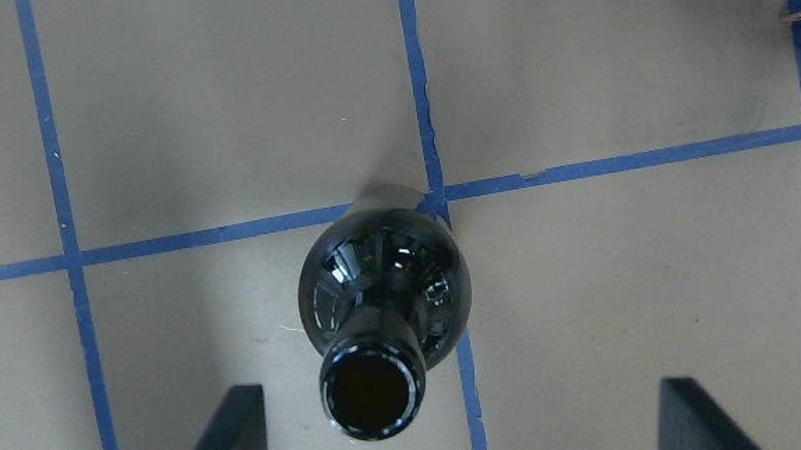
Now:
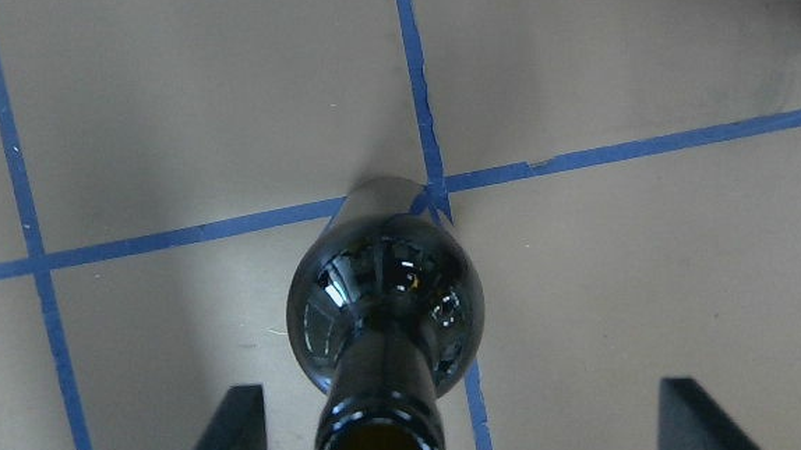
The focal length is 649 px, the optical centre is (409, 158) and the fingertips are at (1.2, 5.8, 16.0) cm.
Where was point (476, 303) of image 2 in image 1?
[464, 288]
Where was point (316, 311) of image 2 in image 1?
[323, 291]
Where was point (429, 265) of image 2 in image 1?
[423, 252]
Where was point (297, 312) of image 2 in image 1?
[308, 295]
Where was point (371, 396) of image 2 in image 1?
[366, 336]
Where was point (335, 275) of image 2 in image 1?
[340, 259]
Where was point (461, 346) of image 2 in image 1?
[448, 325]
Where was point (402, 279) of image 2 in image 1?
[399, 259]
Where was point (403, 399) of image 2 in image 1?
[393, 339]
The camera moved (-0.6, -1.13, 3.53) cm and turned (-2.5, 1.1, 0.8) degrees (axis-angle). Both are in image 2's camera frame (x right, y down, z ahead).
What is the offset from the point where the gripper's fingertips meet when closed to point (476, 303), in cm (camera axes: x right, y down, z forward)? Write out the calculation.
In image 1: (464, 288)
Lens distortion: small
With the camera's turn undone = (464, 288) rotated by (2.5, -1.1, -0.8) degrees = (453, 258)
Shift in y = 258 - 303 = -45 px
Pixels from centre = 258 - 158 = 100 px
Depth = (focal length * move down - pixels from centre * move ahead) / shift = (649 * (-1.13) - 100 * 3.53) / (-45) = (-733.37 - 353) / (-45) = -1086.37 / (-45) = 24.1 cm
Right of the camera = (x - centre x) * depth / focal length = (476 - 409) * 24.1 / 649 = 2.5 cm
Down from the camera = (y - centre y) * depth / focal length = (303 - 158) * 24.1 / 649 = 5.4 cm
From the fingertips = (right, down, depth) - fingertips = (2.5, 5.4, 24.1) - (1.2, 5.8, 16.0) = (1.3, -0.4, 8.1) cm
Between the fingers? no
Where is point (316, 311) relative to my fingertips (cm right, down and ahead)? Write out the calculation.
In image 1: (323, 291)
Lens distortion: small
With the camera's turn undone = (323, 291) rotated by (2.5, -1.1, -0.8) degrees = (313, 263)
Shift in y = 263 - 311 = -48 px
Pixels from centre = 263 - 158 = 105 px
Depth = (focal length * move down - pixels from centre * move ahead) / shift = (649 * (-1.13) - 105 * 3.53) / (-48) = (-733.37 - 370.65) / (-48) = -1104.02 / (-48) = 23.0 cm
Right of the camera = (x - centre x) * depth / focal length = (316 - 409) * 23.0 / 649 = -3.3 cm
Down from the camera = (y - centre y) * depth / focal length = (311 - 158) * 23.0 / 649 = 5.4 cm
From the fingertips = (right, down, depth) - fingertips = (-3.3, 5.4, 23.0) - (1.2, 5.8, 16.0) = (-4.5, -0.4, 7.0) cm
Between the fingers? no
